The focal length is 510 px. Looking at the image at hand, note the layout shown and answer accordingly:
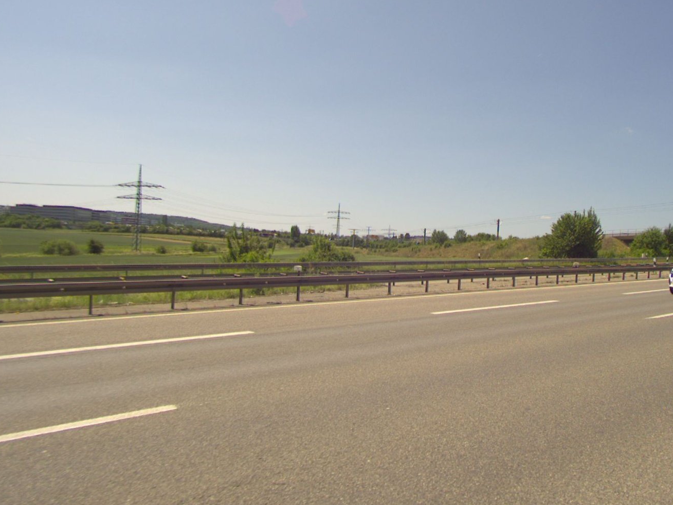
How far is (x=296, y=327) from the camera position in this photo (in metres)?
10.2

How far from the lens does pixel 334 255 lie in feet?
128

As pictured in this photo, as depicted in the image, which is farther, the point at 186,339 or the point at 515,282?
the point at 515,282

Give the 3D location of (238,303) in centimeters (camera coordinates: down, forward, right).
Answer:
(147, 1544, -287)

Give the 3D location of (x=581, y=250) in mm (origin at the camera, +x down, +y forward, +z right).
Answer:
(-242, 67232, 33468)

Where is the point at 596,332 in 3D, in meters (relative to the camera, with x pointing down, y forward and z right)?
(1.48, 9.50, 5.02)

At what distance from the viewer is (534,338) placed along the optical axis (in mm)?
8893

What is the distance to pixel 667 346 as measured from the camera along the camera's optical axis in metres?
7.93

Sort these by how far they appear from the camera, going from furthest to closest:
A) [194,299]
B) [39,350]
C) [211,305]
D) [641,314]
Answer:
[194,299], [211,305], [641,314], [39,350]

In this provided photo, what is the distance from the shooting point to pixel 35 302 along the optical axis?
48.2 feet

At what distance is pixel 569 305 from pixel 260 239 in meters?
25.5

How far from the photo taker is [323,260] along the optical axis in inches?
1487

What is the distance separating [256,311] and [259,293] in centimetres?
541

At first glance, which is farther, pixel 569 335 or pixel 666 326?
pixel 666 326

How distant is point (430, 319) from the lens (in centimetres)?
1152

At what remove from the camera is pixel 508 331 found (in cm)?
950

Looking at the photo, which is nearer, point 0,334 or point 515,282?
point 0,334

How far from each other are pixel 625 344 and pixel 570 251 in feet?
205

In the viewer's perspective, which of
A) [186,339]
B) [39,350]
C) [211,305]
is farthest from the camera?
[211,305]

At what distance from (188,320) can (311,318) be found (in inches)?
107

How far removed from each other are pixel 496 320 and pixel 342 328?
12.2 feet

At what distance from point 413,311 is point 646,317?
5558mm

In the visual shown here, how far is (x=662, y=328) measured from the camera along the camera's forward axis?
33.0ft
